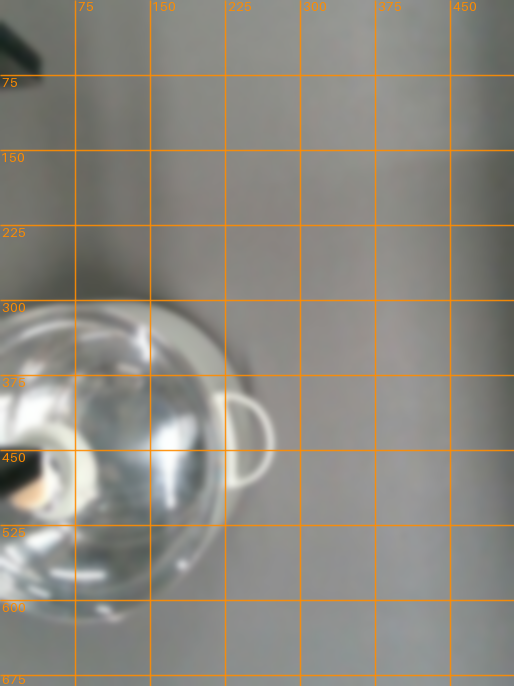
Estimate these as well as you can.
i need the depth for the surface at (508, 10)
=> Approximately 52.3 cm.
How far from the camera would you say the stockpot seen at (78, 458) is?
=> Approximately 42.2 cm.
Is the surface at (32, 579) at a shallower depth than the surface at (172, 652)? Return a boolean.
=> True
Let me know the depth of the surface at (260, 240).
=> Approximately 56.6 cm.
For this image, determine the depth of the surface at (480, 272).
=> Approximately 54.2 cm.
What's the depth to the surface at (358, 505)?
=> Approximately 57.0 cm.
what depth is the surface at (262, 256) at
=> Approximately 56.7 cm.
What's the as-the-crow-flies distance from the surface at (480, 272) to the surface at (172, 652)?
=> Approximately 45.8 cm.
